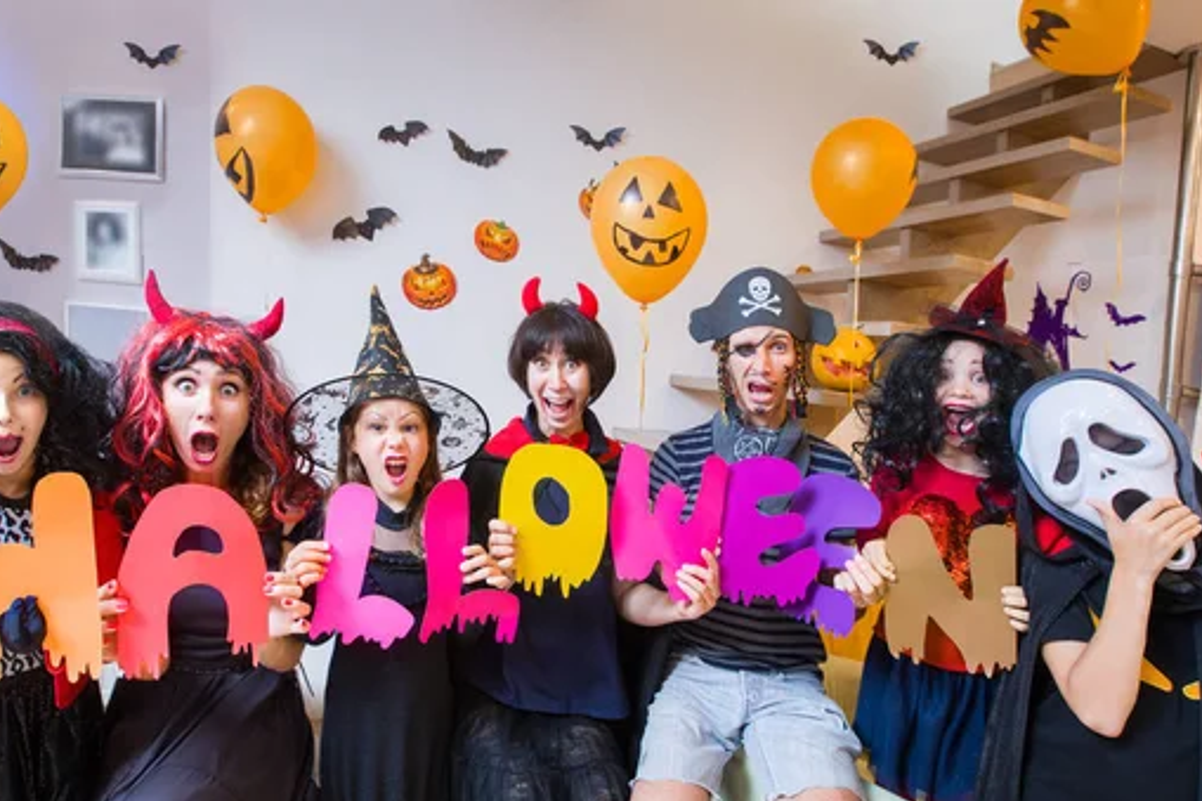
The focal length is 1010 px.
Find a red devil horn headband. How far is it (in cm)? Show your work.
Location: (168, 313)
Endpoints: (147, 298), (282, 324)
Apparent size = sqrt((282 - 147)^2 + (324 - 298)^2) = 137 px
Physical size ≈ 20.0 cm
Depth = focal length * physical size / apparent size = 1010 * 20.0 / 137 = 147.4 cm
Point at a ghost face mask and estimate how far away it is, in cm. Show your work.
Location: (1099, 452)
Endpoints: (1028, 395), (1193, 546)
Apparent size = sqrt((1193 - 1028)^2 + (546 - 395)^2) = 224 px
Physical size ≈ 26.1 cm
Depth = focal length * physical size / apparent size = 1010 * 26.1 / 224 = 117.7 cm
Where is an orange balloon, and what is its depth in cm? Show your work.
Location: (648, 225)
Endpoints: (645, 303), (648, 157)
Apparent size = sqrt((648 - 645)^2 + (303 - 157)^2) = 146 px
Physical size ≈ 32.6 cm
Depth = focal length * physical size / apparent size = 1010 * 32.6 / 146 = 225.5 cm
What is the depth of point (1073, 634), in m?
1.199
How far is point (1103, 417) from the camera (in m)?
1.171
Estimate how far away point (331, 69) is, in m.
2.712
